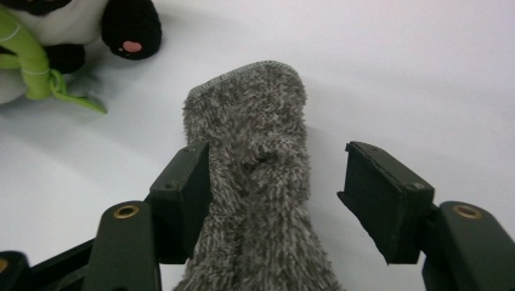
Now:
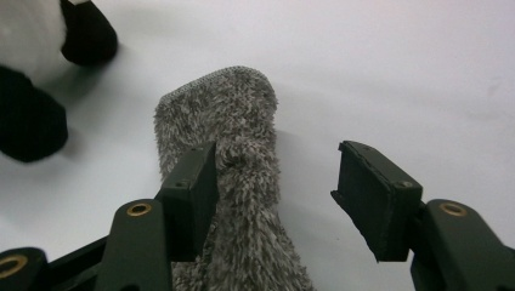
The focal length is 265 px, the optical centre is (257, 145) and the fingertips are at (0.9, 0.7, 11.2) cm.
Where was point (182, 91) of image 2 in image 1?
[212, 84]
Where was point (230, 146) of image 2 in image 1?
[262, 141]
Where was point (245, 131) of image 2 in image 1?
[278, 127]
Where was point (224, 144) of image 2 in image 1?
[256, 140]
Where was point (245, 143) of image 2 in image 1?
[278, 139]
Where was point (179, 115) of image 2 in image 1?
[208, 108]
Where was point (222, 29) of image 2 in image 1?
[256, 24]
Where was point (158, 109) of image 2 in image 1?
[187, 102]
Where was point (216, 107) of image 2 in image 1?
[248, 102]
